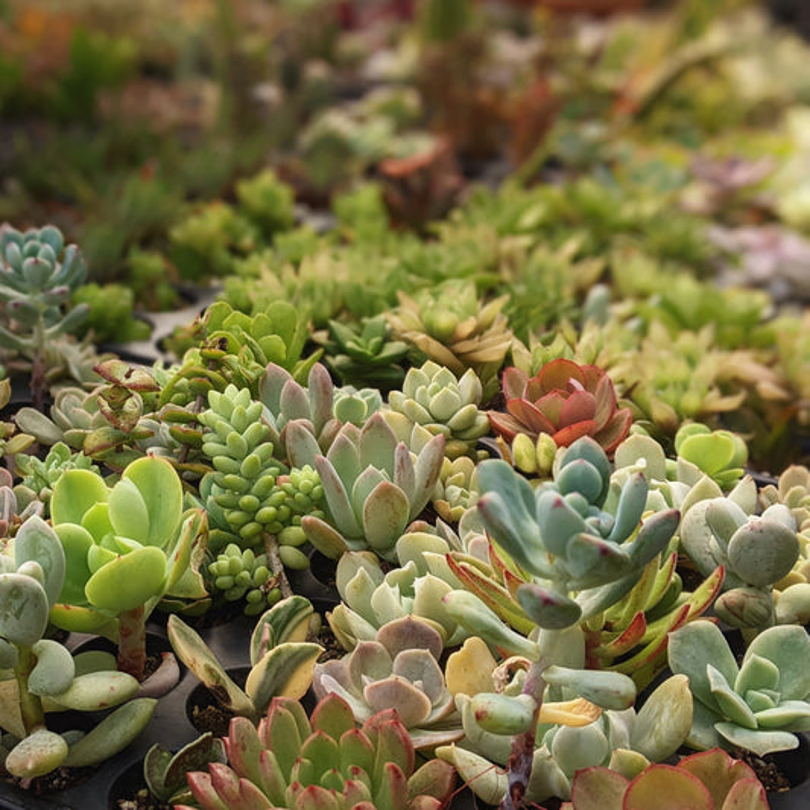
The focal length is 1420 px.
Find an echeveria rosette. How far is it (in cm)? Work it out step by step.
Pixel: (397, 681)
Edge pixels: (333, 658), (459, 721)
Span in pixels = √((459 - 333)² + (721 - 658)²) = 141 px
Real span ≈ 4.6 cm
Depth = focal length · real span / span in pixels = 1420 · 4.6 / 141 = 46.3 cm
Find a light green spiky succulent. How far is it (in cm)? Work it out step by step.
Pixel: (253, 480)
Edge pixels: (215, 391), (292, 567)
Span in pixels = √((292 - 215)² + (567 - 391)²) = 192 px
Real span ≈ 7.1 cm
Depth = focal length · real span / span in pixels = 1420 · 7.1 / 192 = 52.5 cm
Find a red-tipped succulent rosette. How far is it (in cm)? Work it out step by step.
Pixel: (561, 405)
Edge pixels: (491, 411), (629, 412)
Span in pixels = √((629 - 491)² + (412 - 411)²) = 138 px
Real span ≈ 5.3 cm
Depth = focal length · real span / span in pixels = 1420 · 5.3 / 138 = 54.5 cm
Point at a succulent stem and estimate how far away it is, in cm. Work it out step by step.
Pixel: (525, 740)
Edge pixels: (511, 809), (541, 657)
Span in pixels = √((541 - 511)² + (809 - 657)²) = 155 px
Real span ≈ 4.8 cm
Depth = focal length · real span / span in pixels = 1420 · 4.8 / 155 = 44.0 cm
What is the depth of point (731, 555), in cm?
49.8
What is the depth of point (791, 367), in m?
0.709
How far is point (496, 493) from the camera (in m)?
0.414
